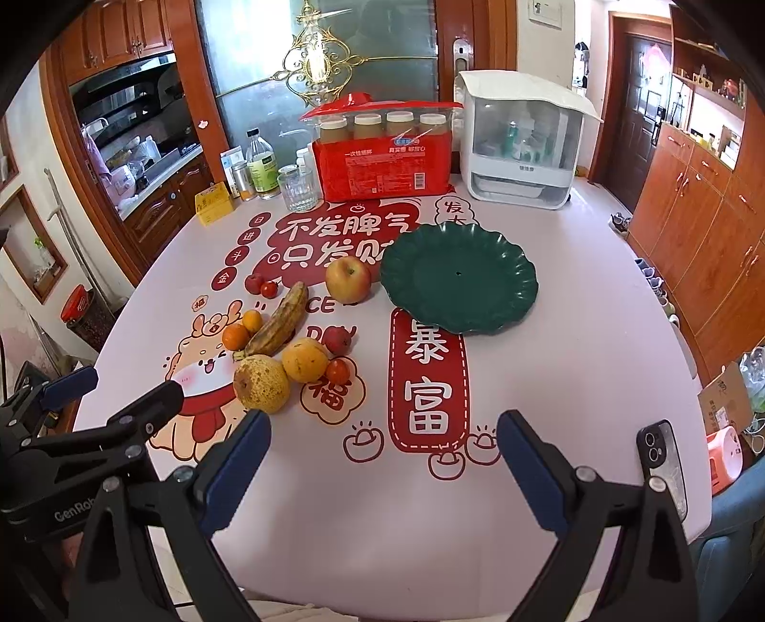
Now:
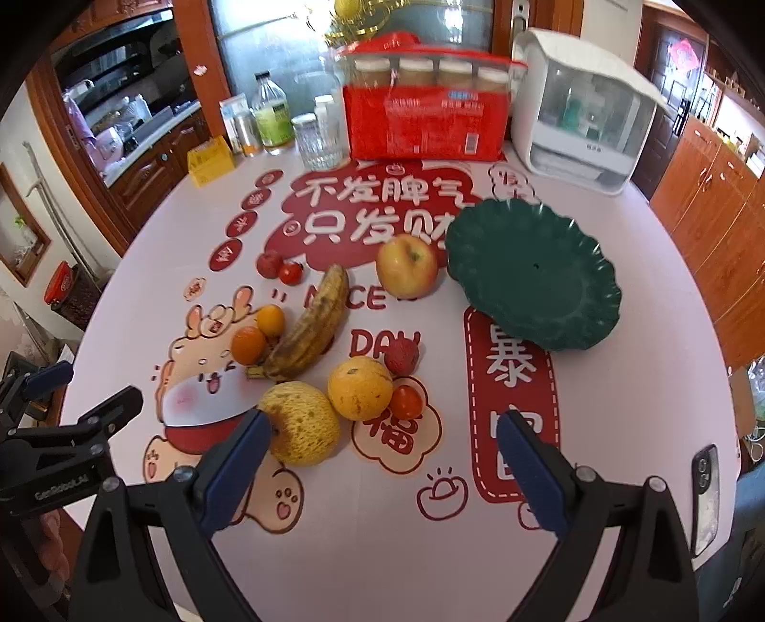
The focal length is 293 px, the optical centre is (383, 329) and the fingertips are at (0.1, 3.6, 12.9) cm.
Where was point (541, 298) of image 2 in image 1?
[458, 297]
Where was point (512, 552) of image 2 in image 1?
[420, 492]
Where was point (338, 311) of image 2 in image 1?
[297, 312]
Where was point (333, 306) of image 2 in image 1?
[293, 308]
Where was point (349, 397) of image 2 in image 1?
[293, 361]
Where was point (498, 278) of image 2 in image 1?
[422, 285]
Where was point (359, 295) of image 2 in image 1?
[316, 303]
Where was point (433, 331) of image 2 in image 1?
[366, 325]
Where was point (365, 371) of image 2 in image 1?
[305, 344]
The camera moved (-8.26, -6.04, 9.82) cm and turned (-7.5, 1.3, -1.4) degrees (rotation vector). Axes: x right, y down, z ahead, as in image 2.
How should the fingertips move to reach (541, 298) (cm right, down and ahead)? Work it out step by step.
Match in image 1: (458, 297)
Lens distortion: too large to triangulate
Estimated depth ≈ 30.2 cm
Right of the camera ≈ 18.3 cm
Down from the camera ≈ -3.5 cm
Offset = (right, down, depth) - fingertips = (18.3, -3.5, 30.2) - (0.1, 3.6, 12.9) = (18.2, -7.1, 17.3) cm
Would closing now pinch that exact spot? no
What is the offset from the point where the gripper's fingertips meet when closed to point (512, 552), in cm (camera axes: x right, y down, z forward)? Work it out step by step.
Match in image 1: (420, 492)
Lens distortion: too large to triangulate
Estimated depth ≈ 18.5 cm
Right of the camera ≈ 11.5 cm
Down from the camera ≈ 19.9 cm
Offset = (right, down, depth) - fingertips = (11.5, 19.9, 18.5) - (0.1, 3.6, 12.9) = (11.4, 16.3, 5.6) cm
Would closing now pinch that exact spot? no
